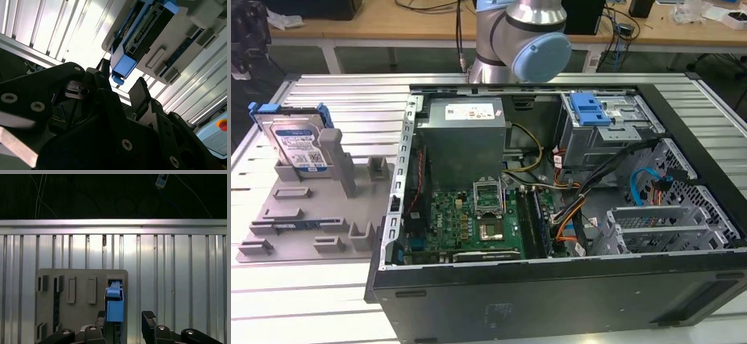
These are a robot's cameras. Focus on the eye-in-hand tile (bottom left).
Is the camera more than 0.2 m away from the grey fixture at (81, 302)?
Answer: yes
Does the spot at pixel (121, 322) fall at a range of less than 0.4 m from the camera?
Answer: yes
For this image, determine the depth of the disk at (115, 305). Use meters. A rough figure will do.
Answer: 0.19
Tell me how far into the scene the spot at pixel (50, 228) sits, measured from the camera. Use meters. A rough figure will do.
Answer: 0.36
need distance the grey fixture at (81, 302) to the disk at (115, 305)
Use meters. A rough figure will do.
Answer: 0.17
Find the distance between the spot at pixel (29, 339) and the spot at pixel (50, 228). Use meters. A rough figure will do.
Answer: 0.27
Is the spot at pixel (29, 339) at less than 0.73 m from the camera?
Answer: yes
